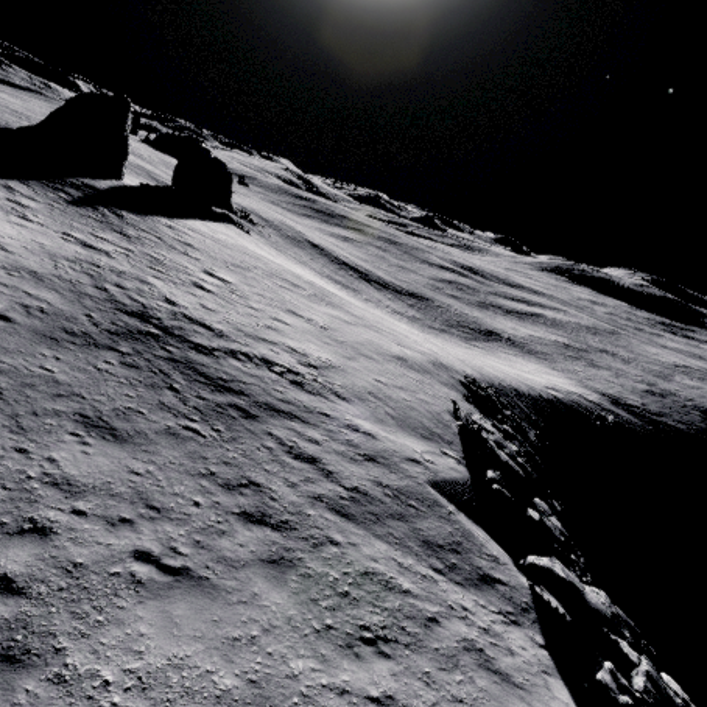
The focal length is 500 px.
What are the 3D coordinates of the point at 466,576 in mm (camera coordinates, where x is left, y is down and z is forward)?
(-2525, 4947, 11627)

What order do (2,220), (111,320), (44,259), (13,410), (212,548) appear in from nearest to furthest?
1. (212,548)
2. (13,410)
3. (111,320)
4. (44,259)
5. (2,220)

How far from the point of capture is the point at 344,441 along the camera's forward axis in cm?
1481

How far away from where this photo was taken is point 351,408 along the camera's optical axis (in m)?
17.2

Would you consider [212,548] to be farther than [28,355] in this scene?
No

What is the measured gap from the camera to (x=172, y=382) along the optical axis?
554 inches

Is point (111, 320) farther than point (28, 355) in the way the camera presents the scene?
Yes

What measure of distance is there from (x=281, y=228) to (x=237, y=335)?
2331 inches

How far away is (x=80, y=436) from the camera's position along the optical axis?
34.9 feet

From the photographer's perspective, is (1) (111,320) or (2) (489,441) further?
(2) (489,441)

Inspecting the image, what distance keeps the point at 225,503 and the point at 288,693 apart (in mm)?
3877

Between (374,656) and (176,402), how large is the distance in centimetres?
775

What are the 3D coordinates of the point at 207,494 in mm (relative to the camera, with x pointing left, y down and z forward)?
(2981, 2846, 10541)

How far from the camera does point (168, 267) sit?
76.8ft

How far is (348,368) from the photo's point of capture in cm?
2077

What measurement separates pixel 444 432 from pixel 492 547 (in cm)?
633

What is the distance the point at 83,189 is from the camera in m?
31.1

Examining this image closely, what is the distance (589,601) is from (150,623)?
9.61 metres

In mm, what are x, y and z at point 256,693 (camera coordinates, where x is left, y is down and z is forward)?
(1330, 4616, 7289)

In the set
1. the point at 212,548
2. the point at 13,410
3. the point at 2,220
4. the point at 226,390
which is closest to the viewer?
the point at 212,548

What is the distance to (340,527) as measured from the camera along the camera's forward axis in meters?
11.2

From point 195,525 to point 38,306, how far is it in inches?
375

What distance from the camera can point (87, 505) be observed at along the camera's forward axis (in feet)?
30.0
